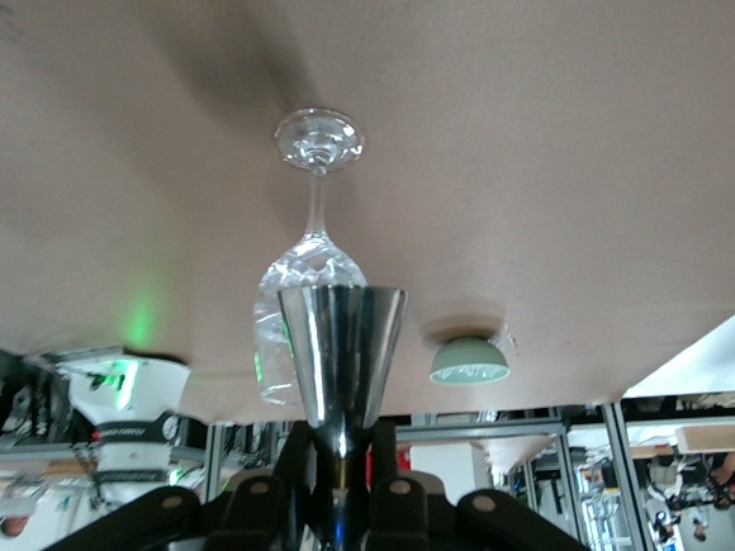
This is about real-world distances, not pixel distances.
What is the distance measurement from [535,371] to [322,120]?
86.8cm

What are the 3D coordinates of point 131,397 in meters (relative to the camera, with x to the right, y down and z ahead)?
(-0.397, 0.205, 0.821)

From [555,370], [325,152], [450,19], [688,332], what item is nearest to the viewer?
[450,19]

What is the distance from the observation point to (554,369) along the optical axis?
1.040 metres

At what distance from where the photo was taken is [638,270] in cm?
60.6

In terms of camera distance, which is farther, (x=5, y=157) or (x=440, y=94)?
(x=5, y=157)

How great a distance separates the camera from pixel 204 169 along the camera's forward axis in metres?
0.407

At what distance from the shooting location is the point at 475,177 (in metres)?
0.427

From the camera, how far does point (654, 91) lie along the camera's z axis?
342mm

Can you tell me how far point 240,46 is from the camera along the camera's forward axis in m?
0.301

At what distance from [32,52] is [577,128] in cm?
37.2

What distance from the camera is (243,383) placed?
1.076 meters

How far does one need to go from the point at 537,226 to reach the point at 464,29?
25.8 centimetres

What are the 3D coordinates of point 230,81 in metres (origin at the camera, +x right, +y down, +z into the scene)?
(-0.091, -0.128, 0.325)

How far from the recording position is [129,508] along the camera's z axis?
4.29 inches

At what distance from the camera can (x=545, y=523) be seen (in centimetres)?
10.2

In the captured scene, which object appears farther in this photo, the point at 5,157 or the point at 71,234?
the point at 71,234

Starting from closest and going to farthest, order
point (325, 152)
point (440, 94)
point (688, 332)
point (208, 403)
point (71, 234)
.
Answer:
point (440, 94) < point (325, 152) < point (71, 234) < point (688, 332) < point (208, 403)

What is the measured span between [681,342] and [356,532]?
3.173ft

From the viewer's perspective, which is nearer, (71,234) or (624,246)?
(71,234)

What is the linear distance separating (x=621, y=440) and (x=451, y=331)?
822 mm

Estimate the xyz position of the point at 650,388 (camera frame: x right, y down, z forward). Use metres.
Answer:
(0.763, 0.304, 1.301)

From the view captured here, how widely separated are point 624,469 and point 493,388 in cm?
44.0
